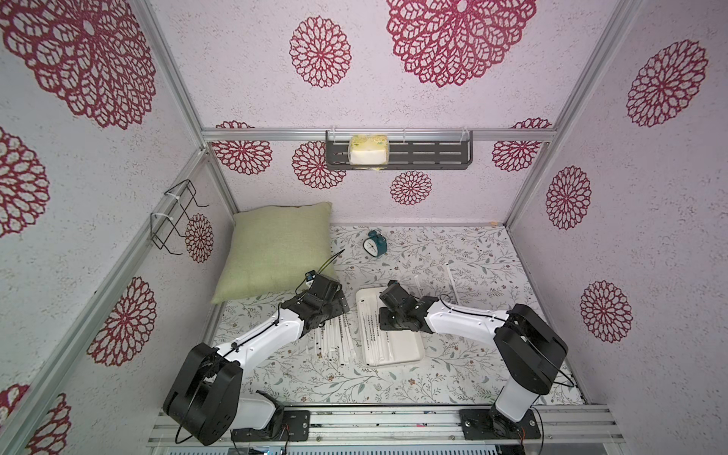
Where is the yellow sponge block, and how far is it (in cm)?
(369, 150), 92.2 cm
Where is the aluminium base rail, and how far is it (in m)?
(564, 425), 0.772 m
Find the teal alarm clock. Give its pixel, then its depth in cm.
(375, 243), 108.1 cm
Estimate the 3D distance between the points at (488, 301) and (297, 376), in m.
0.69
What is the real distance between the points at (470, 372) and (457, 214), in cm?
68.1
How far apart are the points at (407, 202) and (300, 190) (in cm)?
45.3
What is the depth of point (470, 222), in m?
1.28
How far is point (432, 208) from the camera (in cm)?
123.4
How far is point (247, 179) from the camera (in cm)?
109.9
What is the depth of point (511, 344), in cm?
46.6
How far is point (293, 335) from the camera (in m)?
0.59
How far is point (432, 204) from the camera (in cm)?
121.7
